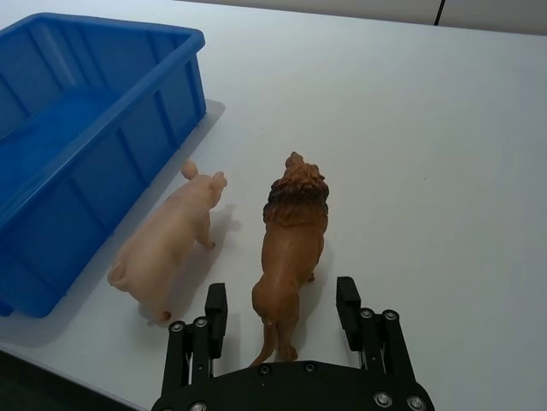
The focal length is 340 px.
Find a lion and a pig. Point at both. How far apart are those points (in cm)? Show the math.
Lion: at (293, 231), depth: about 16.0 cm
Pig: at (167, 245), depth: about 17.2 cm
Difference in the image plane: about 6.4 cm
Depth difference = 17.2 - 16.0 = 1.2 cm
Distance = sqrt(difference in the image plane^2 + depth difference^2) = sqrt(6.4^2 + 1.2^2) = 6.5 cm
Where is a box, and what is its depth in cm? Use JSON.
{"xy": [96, 161], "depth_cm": 19.6}
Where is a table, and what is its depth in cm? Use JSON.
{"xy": [444, 154], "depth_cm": 27.0}
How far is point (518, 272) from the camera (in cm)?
20.2
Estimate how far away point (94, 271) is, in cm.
21.1
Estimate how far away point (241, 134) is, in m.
0.297
